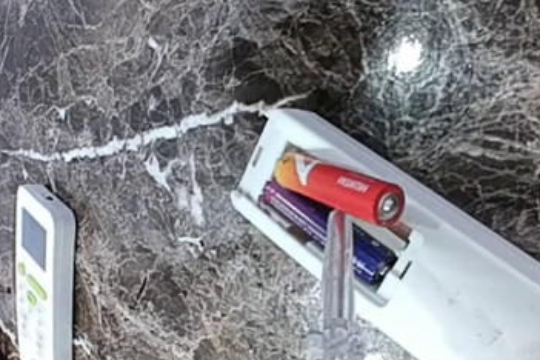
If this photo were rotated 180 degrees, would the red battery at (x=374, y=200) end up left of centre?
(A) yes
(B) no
A

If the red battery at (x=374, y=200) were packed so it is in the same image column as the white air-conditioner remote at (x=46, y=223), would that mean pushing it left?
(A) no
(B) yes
B

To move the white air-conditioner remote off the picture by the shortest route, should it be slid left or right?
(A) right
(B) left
B

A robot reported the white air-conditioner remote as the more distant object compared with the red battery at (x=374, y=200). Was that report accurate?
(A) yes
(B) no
A

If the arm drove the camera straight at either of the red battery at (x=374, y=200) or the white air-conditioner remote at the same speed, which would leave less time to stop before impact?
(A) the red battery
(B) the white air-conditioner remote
A

